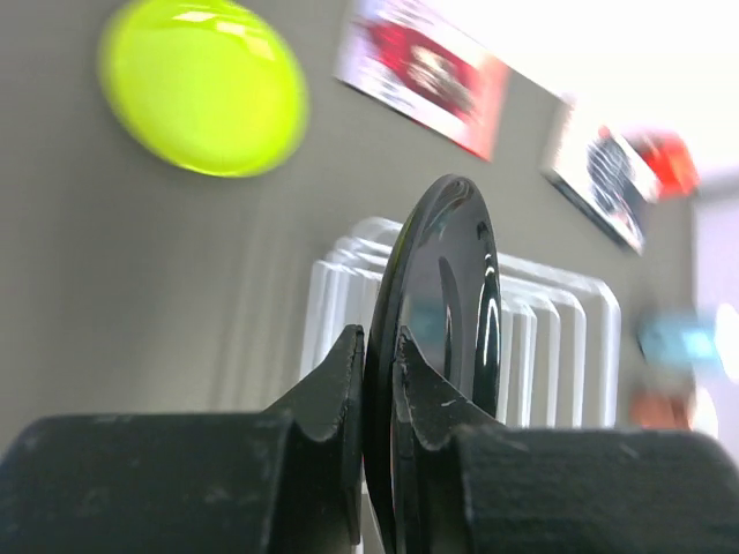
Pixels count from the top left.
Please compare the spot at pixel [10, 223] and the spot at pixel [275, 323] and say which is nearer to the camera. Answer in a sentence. In the comparison between the spot at pixel [10, 223] and the spot at pixel [275, 323], the closer to the camera is the spot at pixel [10, 223].
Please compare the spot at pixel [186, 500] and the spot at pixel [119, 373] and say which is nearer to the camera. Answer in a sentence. In the comparison between the spot at pixel [186, 500] and the spot at pixel [119, 373], the closer to the camera is the spot at pixel [186, 500].
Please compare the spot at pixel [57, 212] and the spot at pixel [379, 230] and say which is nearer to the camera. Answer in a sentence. In the comparison between the spot at pixel [57, 212] and the spot at pixel [379, 230], the closer to the camera is the spot at pixel [57, 212].
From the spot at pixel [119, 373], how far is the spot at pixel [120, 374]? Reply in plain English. Straight-line distance, the spot at pixel [119, 373] to the spot at pixel [120, 374]: 0.1 centimetres.
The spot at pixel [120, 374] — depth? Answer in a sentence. The camera is separated from the spot at pixel [120, 374] by 32.5 centimetres.
